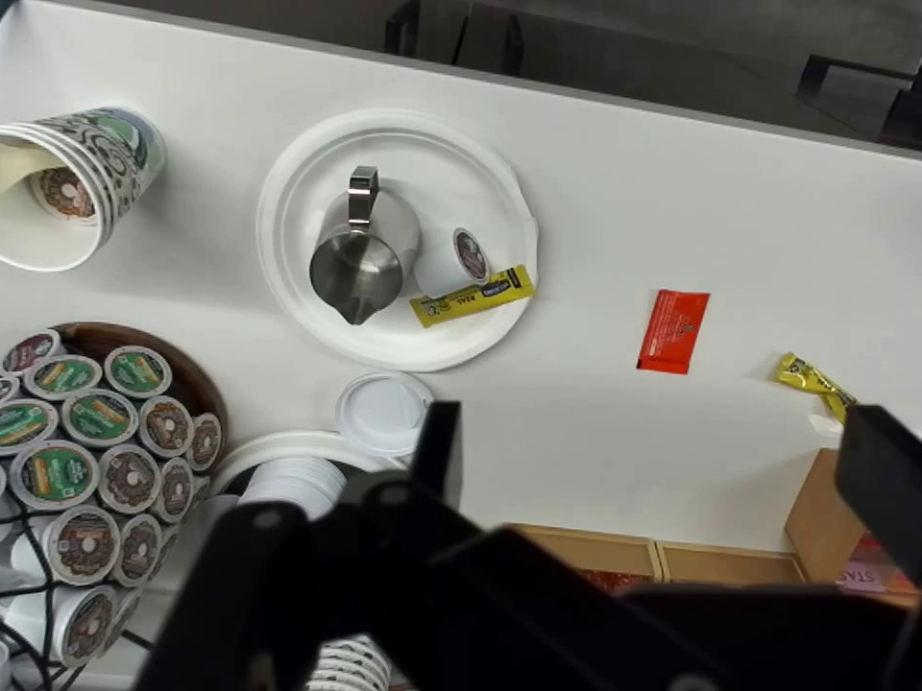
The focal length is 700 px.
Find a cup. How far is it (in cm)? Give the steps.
Position in the image: (454, 267)
Edge pixels: (417, 282), (481, 250)
Apparent span = √((481 − 417)² + (282 − 250)²) = 72 px
True span ≈ 5.7 cm
Distance = focal length × true span ÷ apparent span = 700 × 5.7 ÷ 72 = 55.4 cm
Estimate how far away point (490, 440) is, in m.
0.69
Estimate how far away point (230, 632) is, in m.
0.09
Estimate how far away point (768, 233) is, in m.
0.59
